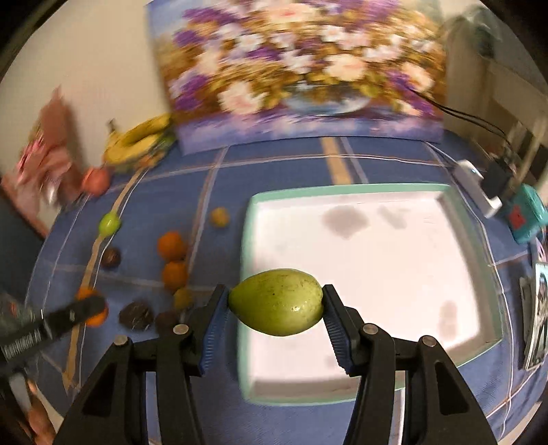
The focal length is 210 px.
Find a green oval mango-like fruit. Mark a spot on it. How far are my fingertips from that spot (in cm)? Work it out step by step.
Where the fingertips would meet: pixel (274, 292), depth ≈ 12.9 cm
Green oval mango-like fruit: pixel (280, 302), depth ≈ 9.7 cm
Forward = object depth - fingertip depth = 9.7 - 12.9 = -3.2 cm
Right of the fingertips ≈ 0.3 cm
Down from the fingertips ≈ -0.4 cm
Straight-line distance = sqrt(forward^2 + right^2 + down^2) = sqrt((-3.2)^2 + 0.3^2 + (-0.4)^2) = 3.2 cm
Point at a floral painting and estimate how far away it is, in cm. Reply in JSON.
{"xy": [248, 70], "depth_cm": 28.9}
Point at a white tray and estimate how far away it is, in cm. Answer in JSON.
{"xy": [400, 251], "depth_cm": 21.7}
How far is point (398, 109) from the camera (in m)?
0.308
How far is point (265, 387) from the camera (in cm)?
16.3
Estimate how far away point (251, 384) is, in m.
0.158
